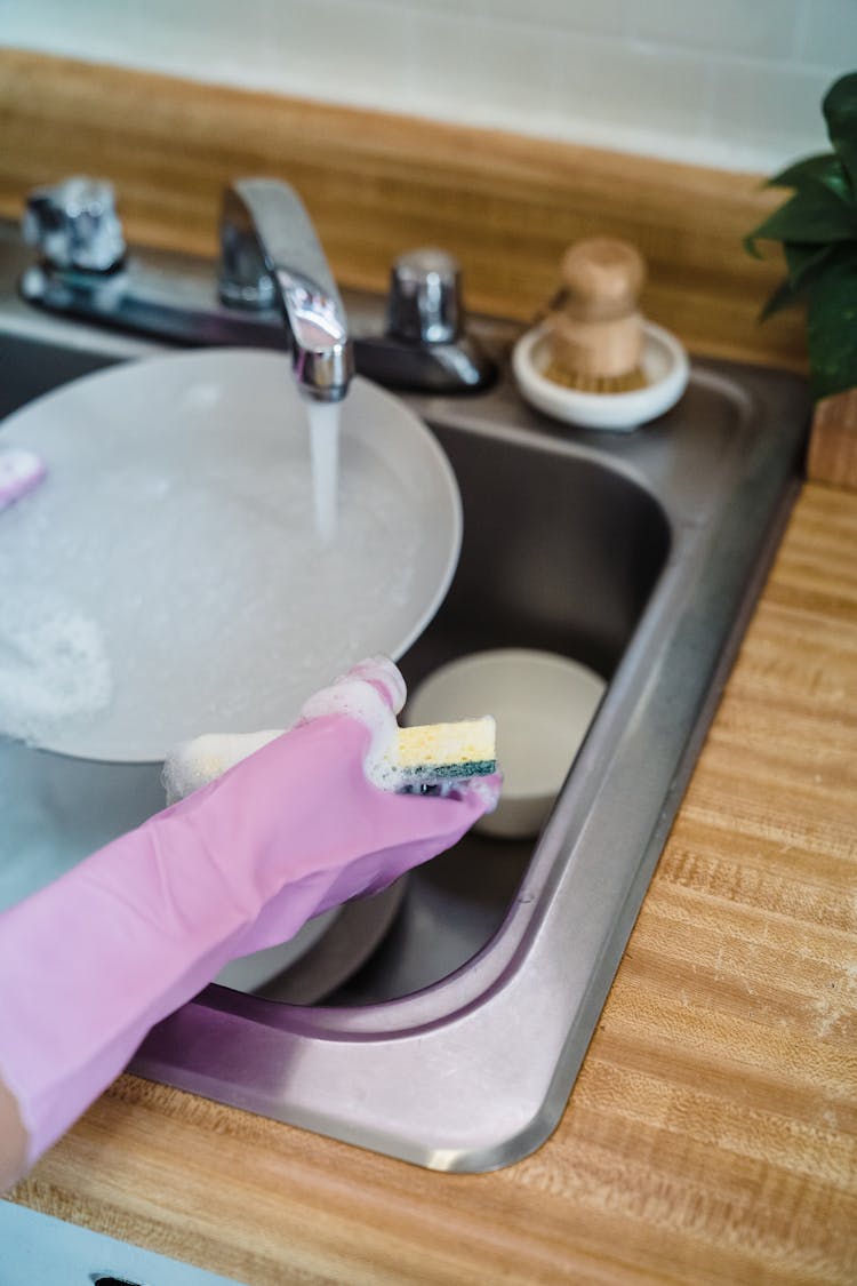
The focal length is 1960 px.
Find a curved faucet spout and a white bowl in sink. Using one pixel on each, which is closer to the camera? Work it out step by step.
Curved faucet spout: pixel (287, 279), depth ≈ 103.8 cm
White bowl in sink: pixel (523, 723), depth ≈ 122.4 cm
Compare the depths: 103.8 < 122.4
Closer: curved faucet spout
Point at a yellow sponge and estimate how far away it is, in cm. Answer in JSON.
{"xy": [442, 752], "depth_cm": 89.2}
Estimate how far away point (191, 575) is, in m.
1.120
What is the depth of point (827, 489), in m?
1.127
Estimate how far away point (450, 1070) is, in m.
0.864
